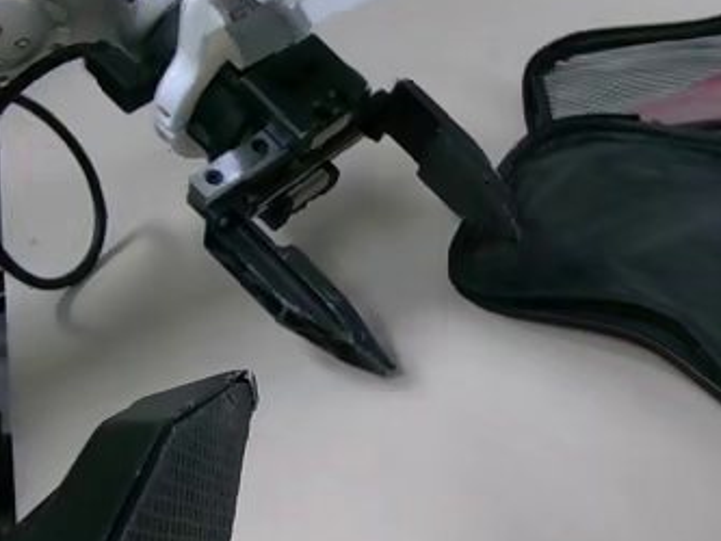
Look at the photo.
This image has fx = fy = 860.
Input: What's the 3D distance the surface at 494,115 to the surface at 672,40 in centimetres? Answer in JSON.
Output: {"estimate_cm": 11.2}
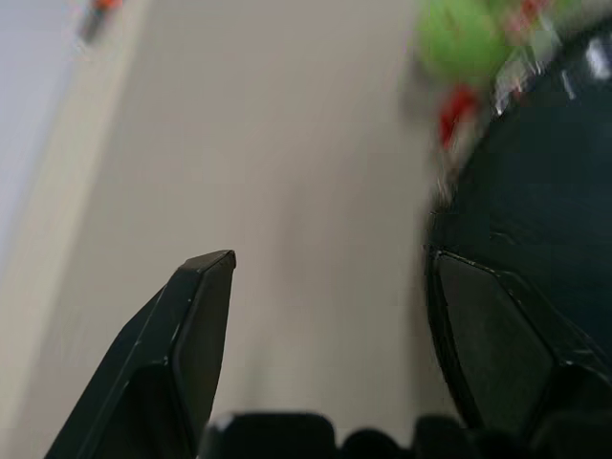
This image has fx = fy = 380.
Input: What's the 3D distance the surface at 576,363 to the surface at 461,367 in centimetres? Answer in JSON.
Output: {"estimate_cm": 3.2}
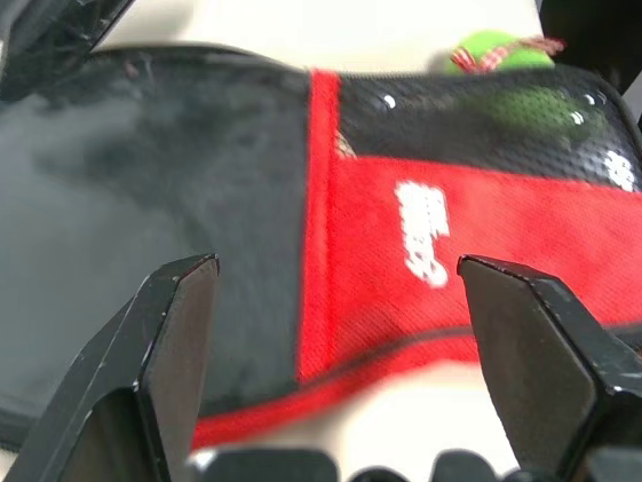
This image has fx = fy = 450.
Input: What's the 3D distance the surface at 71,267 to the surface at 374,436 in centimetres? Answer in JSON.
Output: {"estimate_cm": 11.4}
